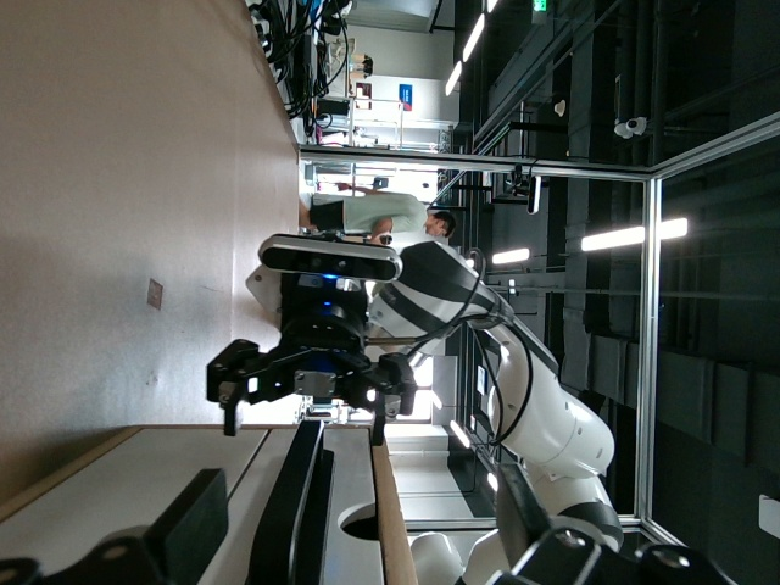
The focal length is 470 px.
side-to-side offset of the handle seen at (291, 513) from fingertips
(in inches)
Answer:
1.1 inches left, approximately.
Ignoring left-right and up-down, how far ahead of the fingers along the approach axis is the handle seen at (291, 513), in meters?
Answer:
Close to 0.011 meters.
